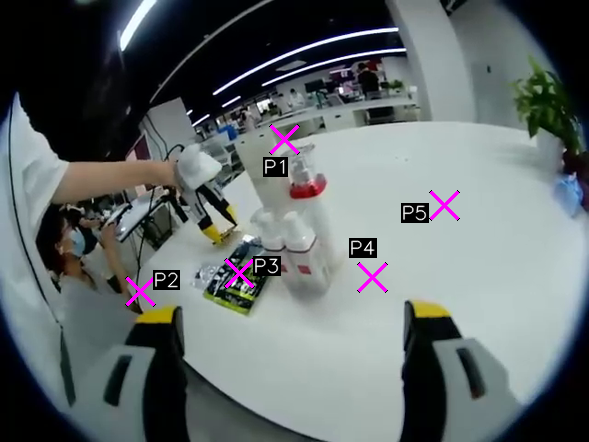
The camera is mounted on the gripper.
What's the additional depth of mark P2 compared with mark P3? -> about 5.7 cm
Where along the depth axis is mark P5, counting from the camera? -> about 27.1 cm
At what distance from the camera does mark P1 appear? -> about 280.5 cm
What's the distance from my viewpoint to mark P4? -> about 22.7 cm
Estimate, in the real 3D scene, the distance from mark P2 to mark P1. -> about 284.2 cm
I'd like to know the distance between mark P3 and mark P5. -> about 38.5 cm
